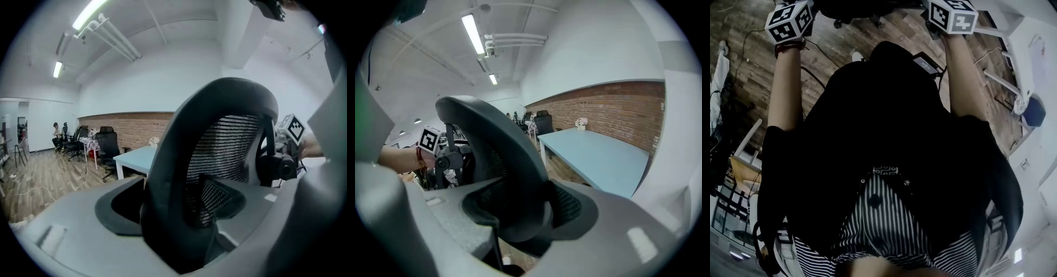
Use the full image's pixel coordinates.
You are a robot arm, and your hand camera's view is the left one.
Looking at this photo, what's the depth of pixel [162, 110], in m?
1.386 m
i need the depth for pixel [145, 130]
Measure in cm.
165.5 cm
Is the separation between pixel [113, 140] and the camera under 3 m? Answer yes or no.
Yes
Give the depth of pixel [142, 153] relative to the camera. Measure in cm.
118.3 cm
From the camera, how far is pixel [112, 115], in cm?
188.9 cm
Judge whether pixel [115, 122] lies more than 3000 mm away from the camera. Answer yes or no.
No
